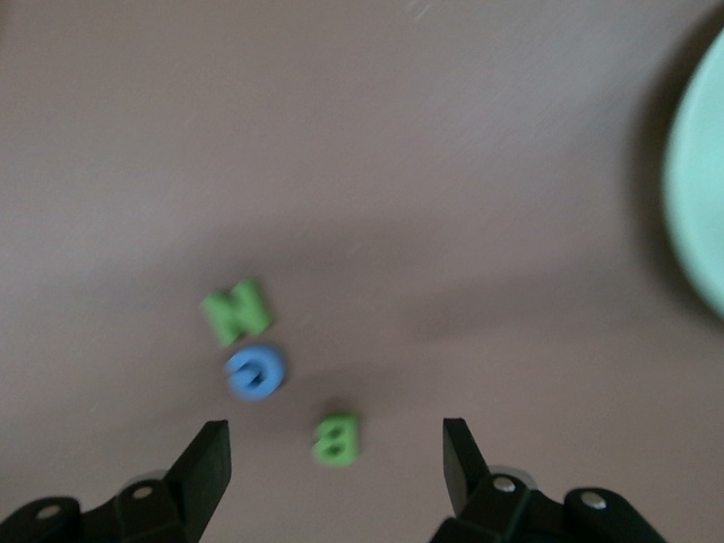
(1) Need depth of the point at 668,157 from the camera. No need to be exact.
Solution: roughly 0.21 m
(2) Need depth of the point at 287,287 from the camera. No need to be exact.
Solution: roughly 0.26 m
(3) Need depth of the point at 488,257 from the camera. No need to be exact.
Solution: roughly 0.24 m
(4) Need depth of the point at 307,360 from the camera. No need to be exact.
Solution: roughly 0.27 m
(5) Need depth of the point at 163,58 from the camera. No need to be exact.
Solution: roughly 0.24 m
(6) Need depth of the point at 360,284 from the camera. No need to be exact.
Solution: roughly 0.25 m
